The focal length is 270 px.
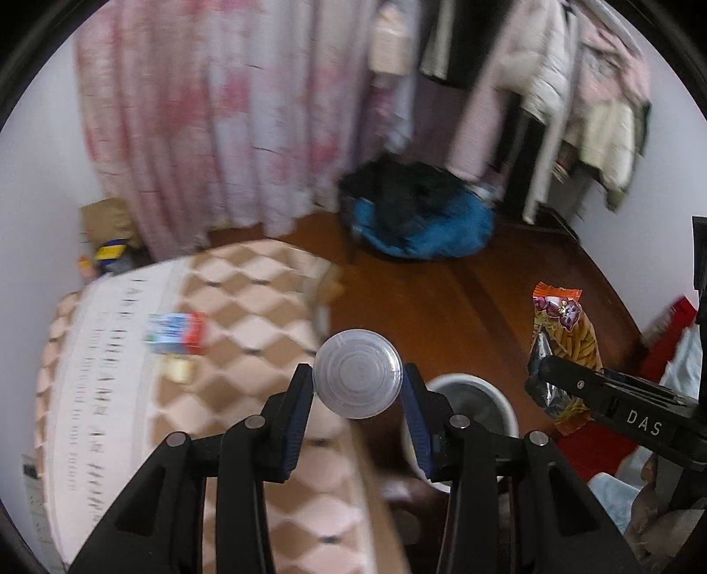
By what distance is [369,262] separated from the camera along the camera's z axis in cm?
107.3

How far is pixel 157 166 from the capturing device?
623 mm

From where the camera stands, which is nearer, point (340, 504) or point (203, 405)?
point (340, 504)

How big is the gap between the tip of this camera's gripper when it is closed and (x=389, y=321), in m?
0.795

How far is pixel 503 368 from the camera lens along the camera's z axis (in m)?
0.837

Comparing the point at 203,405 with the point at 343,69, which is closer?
the point at 203,405

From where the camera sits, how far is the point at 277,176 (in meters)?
0.906

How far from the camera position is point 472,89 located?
61.9cm

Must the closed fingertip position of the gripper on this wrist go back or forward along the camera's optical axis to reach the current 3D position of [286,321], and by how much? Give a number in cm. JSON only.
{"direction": "forward", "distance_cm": 24.2}

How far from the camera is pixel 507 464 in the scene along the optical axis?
0.200 feet

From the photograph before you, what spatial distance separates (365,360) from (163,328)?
12.70 inches

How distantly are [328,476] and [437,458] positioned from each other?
24.9cm

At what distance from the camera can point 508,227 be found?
1.383 metres

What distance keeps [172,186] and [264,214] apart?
0.407 meters

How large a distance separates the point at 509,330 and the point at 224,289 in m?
0.986

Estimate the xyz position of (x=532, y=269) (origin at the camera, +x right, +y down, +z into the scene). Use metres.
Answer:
(0.919, -0.158, 1.186)

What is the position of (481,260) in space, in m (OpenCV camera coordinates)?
(0.588, -0.183, 1.163)

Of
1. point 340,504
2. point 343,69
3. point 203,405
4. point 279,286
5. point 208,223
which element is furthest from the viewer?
point 208,223

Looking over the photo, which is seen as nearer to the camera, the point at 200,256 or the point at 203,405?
the point at 203,405

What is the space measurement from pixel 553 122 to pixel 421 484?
1.226m

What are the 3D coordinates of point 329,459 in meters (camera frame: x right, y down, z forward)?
(-0.029, 0.181, 0.268)

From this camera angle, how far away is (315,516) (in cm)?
22.4

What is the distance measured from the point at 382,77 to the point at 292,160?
50.4 cm

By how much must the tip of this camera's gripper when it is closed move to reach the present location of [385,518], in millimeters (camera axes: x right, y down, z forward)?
(37, 228, 116)

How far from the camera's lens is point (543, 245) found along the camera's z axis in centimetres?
134.0

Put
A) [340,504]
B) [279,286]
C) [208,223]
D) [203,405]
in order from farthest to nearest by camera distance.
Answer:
[208,223], [279,286], [203,405], [340,504]

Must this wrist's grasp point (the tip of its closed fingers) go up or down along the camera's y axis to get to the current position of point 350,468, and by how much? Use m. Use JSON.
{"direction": "down", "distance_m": 0.160}
